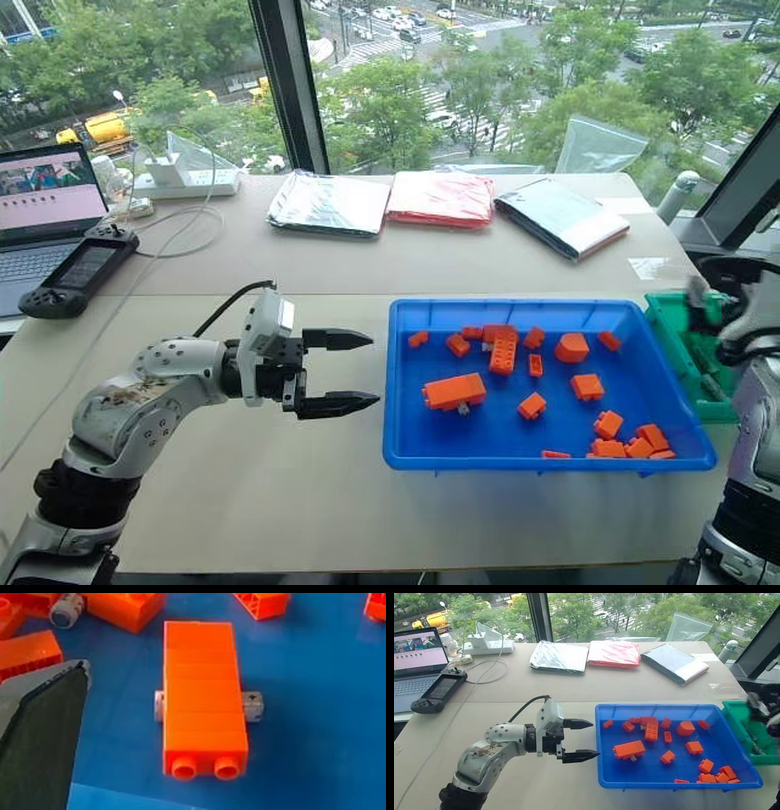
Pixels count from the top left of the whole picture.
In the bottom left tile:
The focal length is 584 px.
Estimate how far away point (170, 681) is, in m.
0.227
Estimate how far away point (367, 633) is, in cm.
31.0
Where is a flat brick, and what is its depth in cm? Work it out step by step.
Pixel: (203, 700)
Endpoints: (158, 703), (242, 696)
Span in the image = √((242 - 158)² + (703 - 696)²) = 84 px
Real span ≈ 3.2 cm
Distance from the camera = focal length · real span / span in the image = 584 · 3.2 / 84 = 22.2 cm
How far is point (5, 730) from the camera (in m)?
0.072
